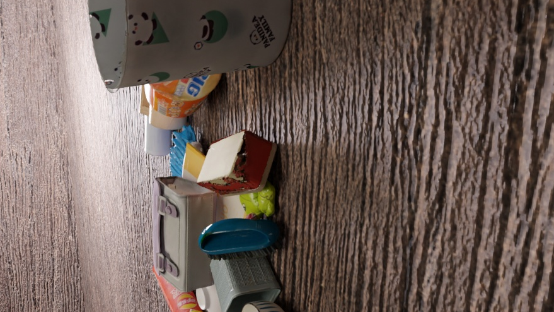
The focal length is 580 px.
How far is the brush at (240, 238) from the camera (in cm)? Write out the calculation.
Edges: (198, 242), (281, 233)
Real size parallel to the image plane: about 13.7 cm
Size in the image = sqrt((281 - 198)^2 + (242 - 233)^2) = 83 px
Depth = focal length * real size / size in the image = 580 * 13.7 / 83 = 95.7 cm
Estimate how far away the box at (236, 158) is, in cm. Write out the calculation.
Edges: (249, 131), (226, 195)
Real size parallel to the image plane: about 11.4 cm
Size in the image = sqrt((249 - 226)^2 + (195 - 131)^2) = 68 px
Depth = focal length * real size / size in the image = 580 * 11.4 / 68 = 97.2 cm
